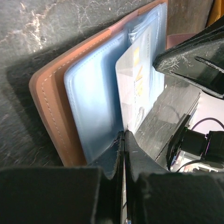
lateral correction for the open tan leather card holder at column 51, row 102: Left.
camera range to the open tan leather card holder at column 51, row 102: 7.8 cm.
